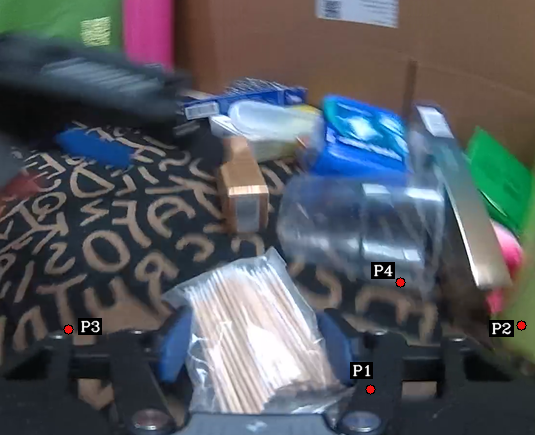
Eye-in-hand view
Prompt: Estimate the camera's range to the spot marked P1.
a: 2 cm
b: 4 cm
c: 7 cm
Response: c: 7 cm

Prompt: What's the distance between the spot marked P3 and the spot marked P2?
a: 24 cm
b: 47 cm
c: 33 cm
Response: a: 24 cm

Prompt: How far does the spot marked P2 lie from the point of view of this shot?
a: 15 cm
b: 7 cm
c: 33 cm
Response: a: 15 cm

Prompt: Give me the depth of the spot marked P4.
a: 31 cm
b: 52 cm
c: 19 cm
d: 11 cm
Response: c: 19 cm

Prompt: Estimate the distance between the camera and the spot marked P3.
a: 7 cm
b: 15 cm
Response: b: 15 cm

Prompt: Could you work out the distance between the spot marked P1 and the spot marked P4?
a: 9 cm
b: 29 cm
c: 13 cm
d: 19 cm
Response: c: 13 cm

